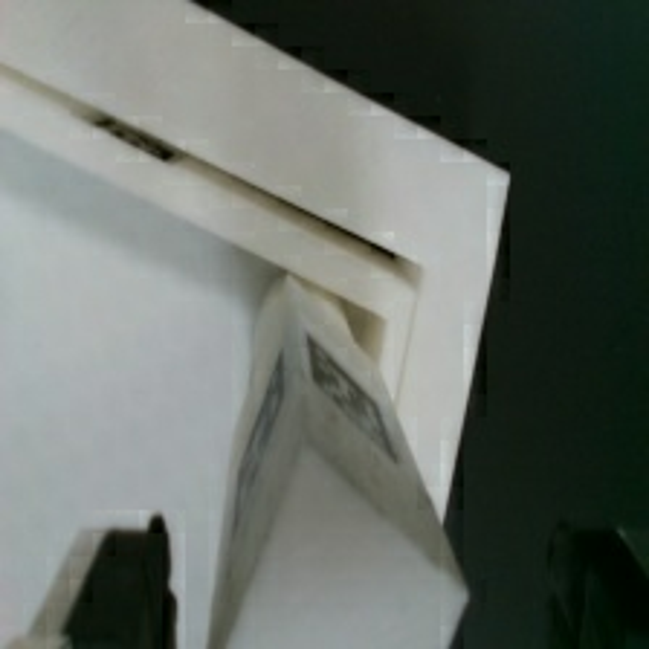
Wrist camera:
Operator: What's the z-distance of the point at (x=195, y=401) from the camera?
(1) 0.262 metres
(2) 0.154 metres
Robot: 2
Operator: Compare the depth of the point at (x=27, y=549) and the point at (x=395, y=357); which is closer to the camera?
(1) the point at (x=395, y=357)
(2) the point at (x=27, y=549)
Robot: 1
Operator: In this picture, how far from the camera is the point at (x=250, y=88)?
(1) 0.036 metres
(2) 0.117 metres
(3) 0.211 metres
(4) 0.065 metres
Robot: 2
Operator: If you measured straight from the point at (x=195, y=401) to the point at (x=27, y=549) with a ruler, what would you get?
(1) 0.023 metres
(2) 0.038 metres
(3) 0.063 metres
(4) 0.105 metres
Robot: 3
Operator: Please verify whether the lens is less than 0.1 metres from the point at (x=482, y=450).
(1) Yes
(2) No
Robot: 2
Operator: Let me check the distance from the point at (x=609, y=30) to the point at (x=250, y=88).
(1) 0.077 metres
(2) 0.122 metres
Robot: 2
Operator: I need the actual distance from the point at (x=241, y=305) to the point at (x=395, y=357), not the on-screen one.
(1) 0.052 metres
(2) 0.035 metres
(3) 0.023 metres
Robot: 1
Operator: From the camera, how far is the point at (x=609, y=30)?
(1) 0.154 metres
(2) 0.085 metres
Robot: 1
